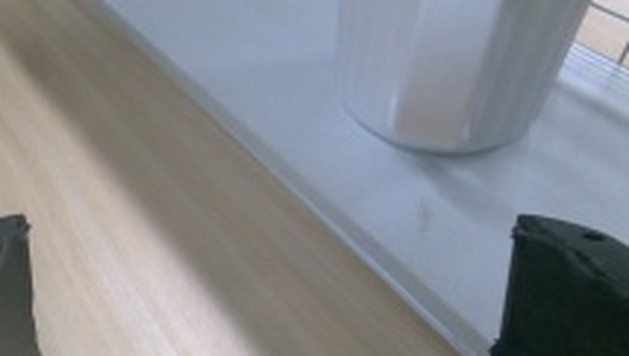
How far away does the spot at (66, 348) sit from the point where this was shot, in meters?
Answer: about 0.195 meters
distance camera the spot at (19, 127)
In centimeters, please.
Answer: about 27.0 centimeters
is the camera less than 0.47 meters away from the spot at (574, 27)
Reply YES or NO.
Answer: YES
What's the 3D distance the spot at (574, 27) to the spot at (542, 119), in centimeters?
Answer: about 5.2 centimeters
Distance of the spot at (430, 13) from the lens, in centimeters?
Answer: about 19.3 centimeters
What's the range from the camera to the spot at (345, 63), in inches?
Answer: about 10.0 inches
